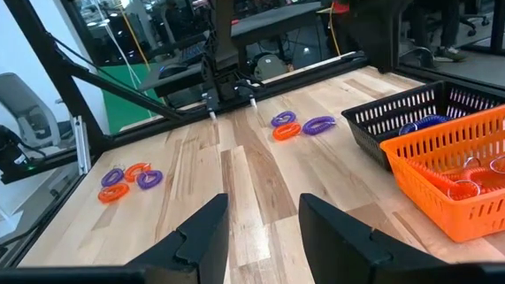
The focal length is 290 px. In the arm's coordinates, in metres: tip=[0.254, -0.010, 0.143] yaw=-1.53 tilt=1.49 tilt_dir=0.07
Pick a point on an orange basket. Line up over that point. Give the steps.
Orange basket: at (480, 135)
Spot straight below the gripper: below the image
Offset right in the image ≈ 0.219 m
Offset up in the image ≈ 0.195 m
Image right, in the arm's axes = (cos(yaw), sin(yaw)) = (cos(-1.53), sin(-1.53)) = (0.041, -0.999)
Image up, in the arm's axes = (-sin(yaw), cos(yaw)) = (0.999, 0.041)
Move = offset right × image right + offset up × image up = 0.219 × (0.041, -0.999) + 0.195 × (0.999, 0.041) = (0.204, -0.211) m
Goal = tip + move = (0.254, -0.010) + (0.204, -0.211) = (0.458, -0.221) m
Length of the move = √(0.204² + (-0.211)²) = 0.293 m
Already lined up (within 0.02 m)? 0.293 ≥ 0.02, so no
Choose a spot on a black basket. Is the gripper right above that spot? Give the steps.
Black basket: at (445, 98)
Spot straight below the gripper: below the image
Offset right in the image ≈ 0.250 m
Offset up in the image ≈ 0.304 m
Image right, in the arm's axes = (cos(yaw), sin(yaw)) = (cos(-1.53), sin(-1.53)) = (0.041, -0.999)
Image up, in the arm's axes = (-sin(yaw), cos(yaw)) = (0.999, 0.041)
Move = offset right × image right + offset up × image up = 0.250 × (0.041, -0.999) + 0.304 × (0.999, 0.041) = (0.314, -0.237) m
Goal = tip + move = (0.254, -0.010) + (0.314, -0.237) = (0.568, -0.247) m
Length of the move = √(0.314² + (-0.237)²) = 0.393 m
Lined up (within 0.02 m)? 0.393 ≥ 0.02, so no
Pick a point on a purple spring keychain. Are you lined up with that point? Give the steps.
Purple spring keychain: at (319, 124)
Spot straight below the gripper: below the image
Offset right in the image ≈ 0.090 m
Offset up in the image ≈ 0.399 m
Image right, in the arm's axes = (cos(yaw), sin(yaw)) = (cos(-1.53), sin(-1.53)) = (0.041, -0.999)
Image up, in the arm's axes = (-sin(yaw), cos(yaw)) = (0.999, 0.041)
Move = offset right × image right + offset up × image up = 0.090 × (0.041, -0.999) + 0.399 × (0.999, 0.041) = (0.402, -0.074) m
Goal = tip + move = (0.254, -0.010) + (0.402, -0.074) = (0.656, -0.084) m
Length of the move = √(0.402² + (-0.074)²) = 0.409 m
Lined up (within 0.02 m)? 0.409 ≥ 0.02, so no
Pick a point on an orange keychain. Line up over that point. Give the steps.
Orange keychain: at (290, 129)
Spot straight below the gripper: below the image
Offset right in the image ≈ 0.038 m
Offset up in the image ≈ 0.403 m
Image right, in the arm's axes = (cos(yaw), sin(yaw)) = (cos(-1.53), sin(-1.53)) = (0.041, -0.999)
Image up, in the arm's axes = (-sin(yaw), cos(yaw)) = (0.999, 0.041)
Move = offset right × image right + offset up × image up = 0.038 × (0.041, -0.999) + 0.403 × (0.999, 0.041) = (0.404, -0.021) m
Goal = tip + move = (0.254, -0.010) + (0.404, -0.021) = (0.658, -0.031) m
Length of the move = √(0.404² + (-0.021)²) = 0.405 m
Already lined up (within 0.02 m)? 0.405 ≥ 0.02, so no
